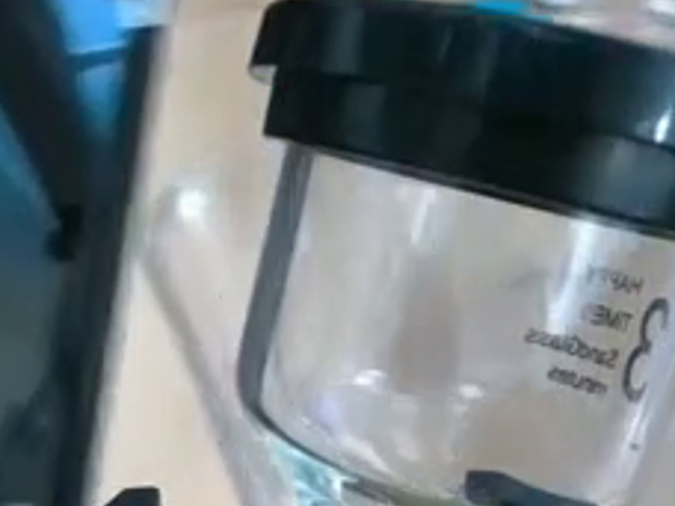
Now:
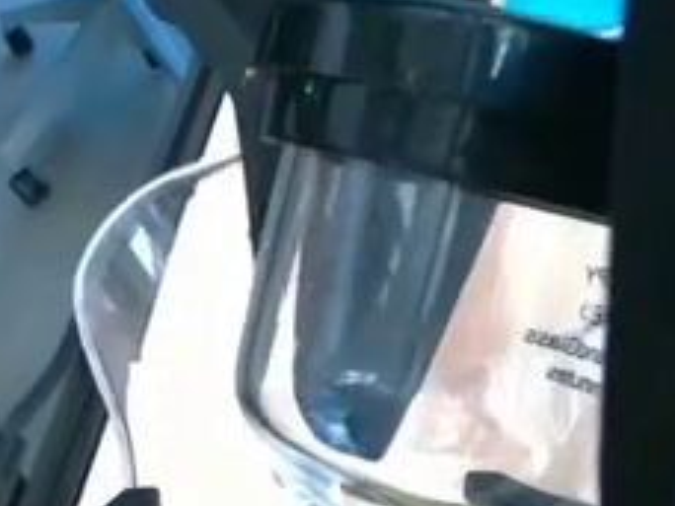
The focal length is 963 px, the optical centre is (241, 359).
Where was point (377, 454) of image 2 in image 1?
moved
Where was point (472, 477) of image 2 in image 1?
moved
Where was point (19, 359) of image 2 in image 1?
out of view
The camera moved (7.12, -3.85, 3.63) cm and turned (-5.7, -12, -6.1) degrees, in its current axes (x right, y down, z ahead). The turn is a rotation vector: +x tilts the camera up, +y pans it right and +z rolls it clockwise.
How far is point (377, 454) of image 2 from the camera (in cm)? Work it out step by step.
Match in image 1: it moved, so can't triangulate
Depth by eye ≈ 7.5 cm
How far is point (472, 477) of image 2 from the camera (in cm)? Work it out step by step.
Match in image 1: it moved, so can't triangulate
Depth by eye ≈ 7.4 cm
